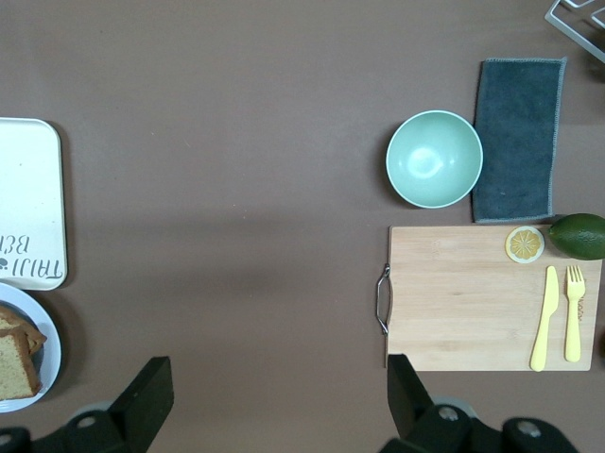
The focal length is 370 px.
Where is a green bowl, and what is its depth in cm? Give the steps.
Position in the image: (436, 150)
Edges: (434, 110), (434, 208)
Size in pixels = 208 - 110 = 98 px
Real size ≈ 13.5 cm
Depth = focal length × real size / size in pixels = 370 × 13.5 / 98 = 51.0 cm
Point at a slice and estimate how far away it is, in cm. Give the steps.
Position in the image: (20, 382)
Edges: (20, 327), (20, 397)
Size in pixels = 397 - 327 = 70 px
Real size ≈ 10.9 cm
Depth = focal length × real size / size in pixels = 370 × 10.9 / 70 = 57.6 cm
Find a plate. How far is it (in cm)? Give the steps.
Position in the image: (32, 222)
Edges: (33, 119), (33, 289)
Size in pixels = 289 - 119 = 170 px
Real size ≈ 26.7 cm
Depth = focal length × real size / size in pixels = 370 × 26.7 / 170 = 58.1 cm
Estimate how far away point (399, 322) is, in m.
0.579
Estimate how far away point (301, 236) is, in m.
0.573
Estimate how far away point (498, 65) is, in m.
0.530
